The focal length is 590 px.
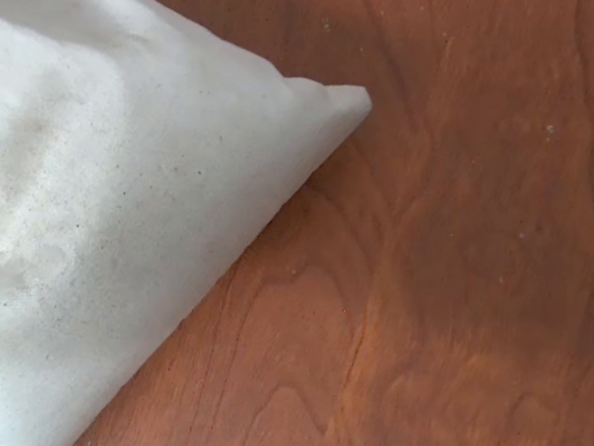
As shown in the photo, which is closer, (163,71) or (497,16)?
(163,71)

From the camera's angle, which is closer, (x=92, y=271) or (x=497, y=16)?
(x=92, y=271)

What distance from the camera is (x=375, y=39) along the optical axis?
26.6cm

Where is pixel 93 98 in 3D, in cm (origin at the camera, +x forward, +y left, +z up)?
(16.3, 5.9, 3.4)

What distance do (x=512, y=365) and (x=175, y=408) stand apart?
12.2 cm

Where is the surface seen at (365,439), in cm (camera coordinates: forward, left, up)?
(23.3, -2.1, -7.3)

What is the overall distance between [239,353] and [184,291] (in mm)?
59

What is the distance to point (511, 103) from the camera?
10.11 inches

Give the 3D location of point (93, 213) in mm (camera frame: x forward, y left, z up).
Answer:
(165, 59, 3)

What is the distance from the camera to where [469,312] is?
0.24 metres

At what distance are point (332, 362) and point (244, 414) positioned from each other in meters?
0.04

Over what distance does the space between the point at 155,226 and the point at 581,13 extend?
18.3 centimetres

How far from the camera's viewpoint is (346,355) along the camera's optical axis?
0.785 ft

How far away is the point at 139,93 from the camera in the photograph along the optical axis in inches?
6.51

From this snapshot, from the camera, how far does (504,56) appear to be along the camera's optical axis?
0.26 metres

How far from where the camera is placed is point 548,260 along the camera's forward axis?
244 millimetres

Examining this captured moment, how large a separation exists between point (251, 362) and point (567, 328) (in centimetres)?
10.8

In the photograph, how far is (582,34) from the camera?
261 mm

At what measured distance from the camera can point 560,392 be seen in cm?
23.4
